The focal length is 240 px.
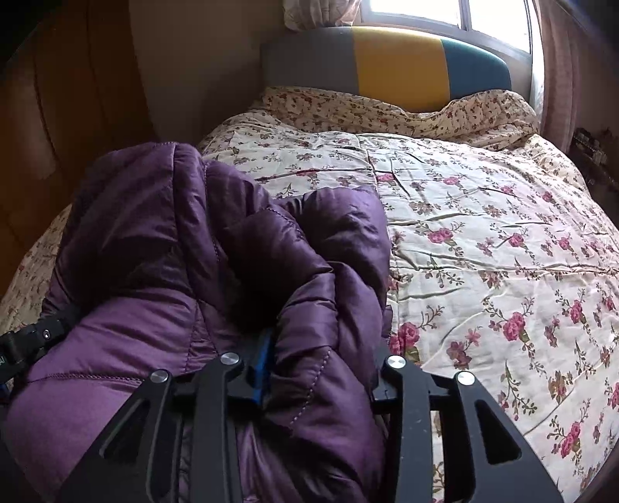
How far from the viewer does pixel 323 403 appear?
68 millimetres

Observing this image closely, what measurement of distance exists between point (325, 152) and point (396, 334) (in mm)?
306

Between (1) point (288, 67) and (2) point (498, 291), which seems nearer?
(2) point (498, 291)

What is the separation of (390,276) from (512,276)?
133 mm

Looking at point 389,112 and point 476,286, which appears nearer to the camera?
point 476,286

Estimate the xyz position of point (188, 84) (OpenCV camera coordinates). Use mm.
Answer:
(-643, -934, 895)

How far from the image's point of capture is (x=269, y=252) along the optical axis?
0.434 feet

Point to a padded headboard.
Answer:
(398, 62)

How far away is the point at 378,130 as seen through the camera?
78.9cm

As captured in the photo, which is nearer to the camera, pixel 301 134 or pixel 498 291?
pixel 498 291

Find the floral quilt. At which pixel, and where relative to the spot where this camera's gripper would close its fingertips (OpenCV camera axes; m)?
(483, 240), offset (0.190, -0.057, 0.078)

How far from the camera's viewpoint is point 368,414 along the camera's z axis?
0.067 metres

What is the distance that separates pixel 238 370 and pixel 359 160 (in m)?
0.336

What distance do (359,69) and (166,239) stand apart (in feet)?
3.197

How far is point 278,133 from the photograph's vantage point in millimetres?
645

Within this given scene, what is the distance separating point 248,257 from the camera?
14.0 centimetres

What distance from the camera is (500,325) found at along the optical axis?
0.460 feet

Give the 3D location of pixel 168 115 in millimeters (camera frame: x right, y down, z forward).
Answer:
(-788, -812, 993)

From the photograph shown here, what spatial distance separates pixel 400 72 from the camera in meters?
0.671
